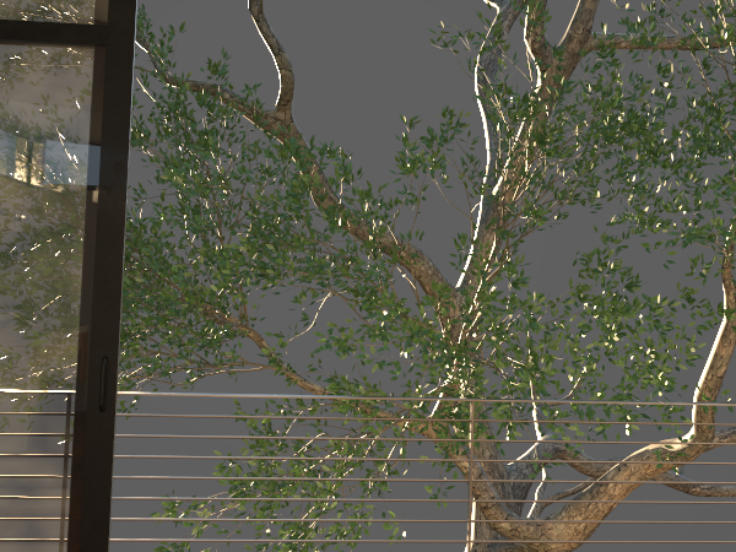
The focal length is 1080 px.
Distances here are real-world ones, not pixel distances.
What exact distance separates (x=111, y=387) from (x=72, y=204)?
0.59 meters

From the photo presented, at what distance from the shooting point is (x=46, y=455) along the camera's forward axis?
345cm

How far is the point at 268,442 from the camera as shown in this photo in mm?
8459

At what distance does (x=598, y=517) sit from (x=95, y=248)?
29.4 ft

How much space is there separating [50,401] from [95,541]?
1.48 feet

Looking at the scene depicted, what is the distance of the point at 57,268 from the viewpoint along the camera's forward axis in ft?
11.3

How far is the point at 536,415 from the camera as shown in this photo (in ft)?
48.0

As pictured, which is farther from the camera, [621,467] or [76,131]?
[621,467]

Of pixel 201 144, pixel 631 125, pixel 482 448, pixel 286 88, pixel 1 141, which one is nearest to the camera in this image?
pixel 1 141

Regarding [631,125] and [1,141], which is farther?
[631,125]

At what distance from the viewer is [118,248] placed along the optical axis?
136 inches

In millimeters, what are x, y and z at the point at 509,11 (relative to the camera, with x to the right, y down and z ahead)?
(1978, -3687, 14827)

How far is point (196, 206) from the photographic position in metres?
10.1

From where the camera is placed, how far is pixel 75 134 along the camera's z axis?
3.45 meters

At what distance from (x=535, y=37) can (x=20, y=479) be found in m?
9.41

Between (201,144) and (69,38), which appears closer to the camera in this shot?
(69,38)

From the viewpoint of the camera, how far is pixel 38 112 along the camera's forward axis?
11.3 feet

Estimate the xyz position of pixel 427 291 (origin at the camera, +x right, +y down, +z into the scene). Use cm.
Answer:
(70, 17, 1278)

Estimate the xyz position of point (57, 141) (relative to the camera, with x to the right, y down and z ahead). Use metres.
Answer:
(-0.98, -0.43, 3.45)

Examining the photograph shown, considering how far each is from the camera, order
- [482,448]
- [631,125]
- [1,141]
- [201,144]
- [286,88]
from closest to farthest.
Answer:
[1,141] < [631,125] < [201,144] < [286,88] < [482,448]

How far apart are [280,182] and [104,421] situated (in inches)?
251

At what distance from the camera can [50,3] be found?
345cm

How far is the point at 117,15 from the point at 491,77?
1135 centimetres
